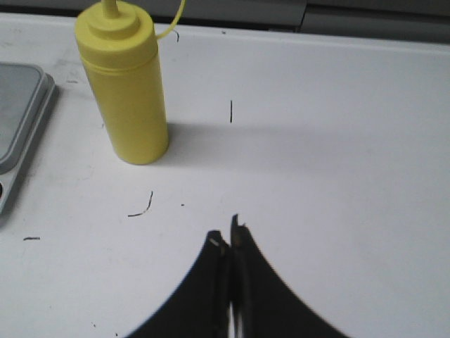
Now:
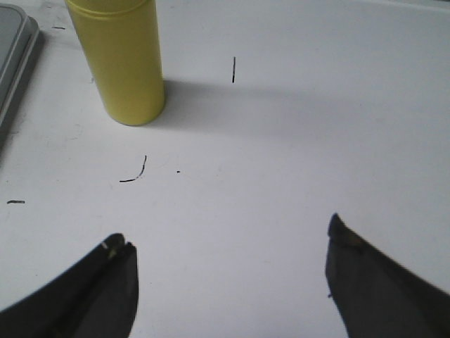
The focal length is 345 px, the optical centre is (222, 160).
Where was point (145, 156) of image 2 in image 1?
[152, 192]
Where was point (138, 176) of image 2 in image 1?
[145, 210]
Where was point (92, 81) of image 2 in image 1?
[102, 126]
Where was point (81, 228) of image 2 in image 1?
[93, 262]
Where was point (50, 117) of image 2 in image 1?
[64, 160]
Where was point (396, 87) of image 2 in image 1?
[381, 120]
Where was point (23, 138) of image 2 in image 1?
[40, 180]
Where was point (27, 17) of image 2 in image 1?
[44, 74]
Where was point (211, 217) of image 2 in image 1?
hidden
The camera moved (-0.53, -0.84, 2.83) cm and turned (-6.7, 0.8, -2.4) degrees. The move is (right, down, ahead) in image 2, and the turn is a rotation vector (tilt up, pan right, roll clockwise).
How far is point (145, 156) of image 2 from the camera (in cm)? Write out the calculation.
Same point in image 1: (152, 192)
Lens distortion: small
With the camera's turn undone = (152, 192) rotated by (6.7, -0.8, 2.4) degrees = (147, 149)
Shift in y = 149 − 156 = -7 px, too small to triangulate
Estimated depth ≈ 35.1 cm
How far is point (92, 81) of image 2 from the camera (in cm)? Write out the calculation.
Same point in image 1: (102, 126)
Lens distortion: small
With the camera's turn undone = (102, 126) rotated by (6.7, -0.8, 2.4) degrees = (97, 79)
Shift in x = 97 − 92 = 5 px, too small to triangulate
Estimated depth ≈ 38.3 cm
